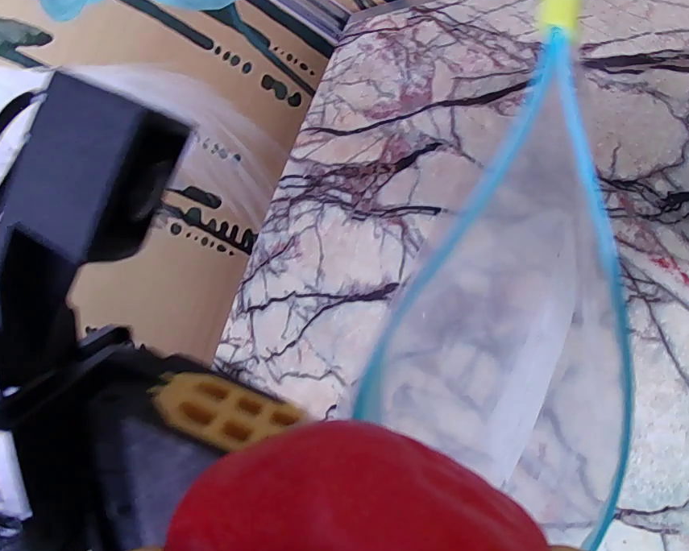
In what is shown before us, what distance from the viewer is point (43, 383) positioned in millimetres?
130

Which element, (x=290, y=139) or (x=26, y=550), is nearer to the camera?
(x=26, y=550)

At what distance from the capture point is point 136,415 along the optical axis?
0.403 feet

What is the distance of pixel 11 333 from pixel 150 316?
0.50 m

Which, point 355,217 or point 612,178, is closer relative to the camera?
point 612,178

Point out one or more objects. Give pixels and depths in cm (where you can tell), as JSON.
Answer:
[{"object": "red tomato", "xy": [346, 487], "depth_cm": 7.2}, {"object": "zip-top bag", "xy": [491, 310]}]

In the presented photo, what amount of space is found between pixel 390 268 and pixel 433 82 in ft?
0.58

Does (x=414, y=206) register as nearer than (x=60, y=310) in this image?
No

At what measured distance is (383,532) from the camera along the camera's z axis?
67 mm

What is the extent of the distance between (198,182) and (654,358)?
1.720 feet

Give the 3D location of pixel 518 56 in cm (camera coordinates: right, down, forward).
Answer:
(14.0, -17.8, 39.7)

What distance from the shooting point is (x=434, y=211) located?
415 millimetres

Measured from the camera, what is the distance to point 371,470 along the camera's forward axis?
2.98 inches

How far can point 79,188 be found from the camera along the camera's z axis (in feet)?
0.39

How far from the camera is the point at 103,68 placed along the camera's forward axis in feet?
1.72

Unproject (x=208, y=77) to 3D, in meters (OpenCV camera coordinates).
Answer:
(-0.164, -0.236, 0.605)

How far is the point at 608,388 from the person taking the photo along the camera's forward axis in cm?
27.1

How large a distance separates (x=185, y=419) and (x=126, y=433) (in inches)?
0.63
